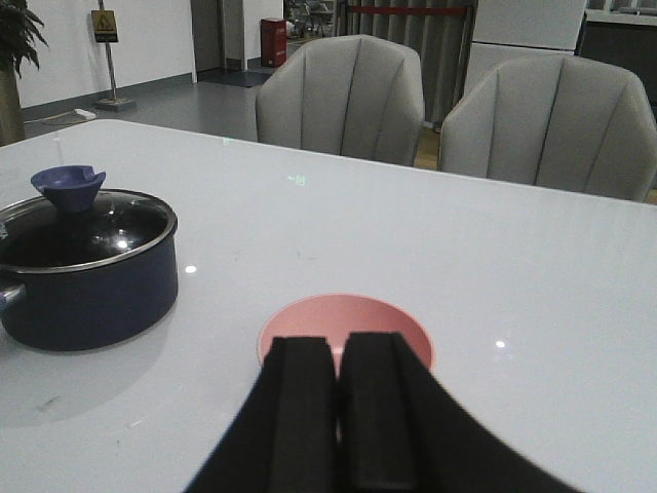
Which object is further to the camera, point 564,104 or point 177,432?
point 564,104

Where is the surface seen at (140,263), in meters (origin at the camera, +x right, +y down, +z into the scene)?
(-0.160, 0.025, 0.438)

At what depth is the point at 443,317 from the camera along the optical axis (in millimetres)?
519

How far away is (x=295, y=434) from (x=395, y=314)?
1.166 ft

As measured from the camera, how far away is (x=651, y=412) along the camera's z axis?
0.41 metres

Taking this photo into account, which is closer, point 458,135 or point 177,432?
point 177,432

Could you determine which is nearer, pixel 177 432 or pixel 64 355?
pixel 177 432

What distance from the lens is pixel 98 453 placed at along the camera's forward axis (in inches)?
14.09

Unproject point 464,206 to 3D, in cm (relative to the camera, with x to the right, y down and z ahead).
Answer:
(21.3, -4.2, 77.6)

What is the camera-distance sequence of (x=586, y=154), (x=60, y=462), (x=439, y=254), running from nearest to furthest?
(x=60, y=462), (x=439, y=254), (x=586, y=154)

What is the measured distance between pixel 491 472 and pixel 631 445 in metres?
0.40

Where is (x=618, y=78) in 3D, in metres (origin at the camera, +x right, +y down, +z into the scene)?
(0.667, -0.355, 1.161)

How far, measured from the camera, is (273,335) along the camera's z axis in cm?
39.7

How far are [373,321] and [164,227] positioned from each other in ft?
0.72

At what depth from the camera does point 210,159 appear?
36.43 inches

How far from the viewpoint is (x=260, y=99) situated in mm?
1400

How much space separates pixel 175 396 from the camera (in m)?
0.41

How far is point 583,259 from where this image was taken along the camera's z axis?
2.110ft

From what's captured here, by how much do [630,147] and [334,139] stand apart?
738mm

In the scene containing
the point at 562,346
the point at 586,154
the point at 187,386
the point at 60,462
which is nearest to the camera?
the point at 60,462

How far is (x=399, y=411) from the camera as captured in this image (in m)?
0.09

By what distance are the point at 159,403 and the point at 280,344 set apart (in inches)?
13.26

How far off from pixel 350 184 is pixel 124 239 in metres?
0.45
